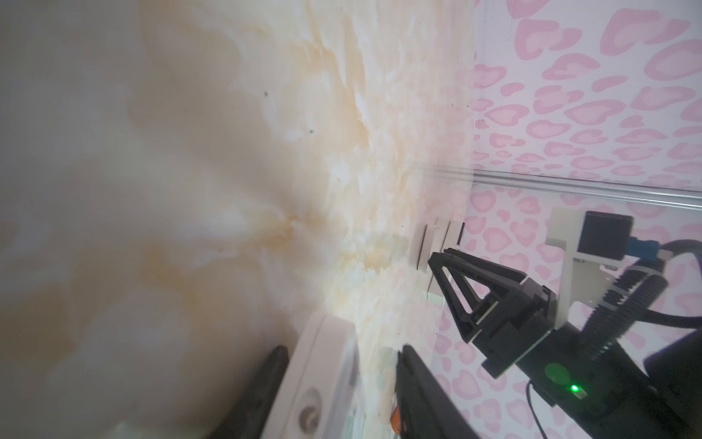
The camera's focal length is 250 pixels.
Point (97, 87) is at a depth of 4 cm.
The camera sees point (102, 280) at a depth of 5 cm.
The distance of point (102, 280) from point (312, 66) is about 8 cm.
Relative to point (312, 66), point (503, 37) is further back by 27 cm.
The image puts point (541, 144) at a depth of 56 cm.
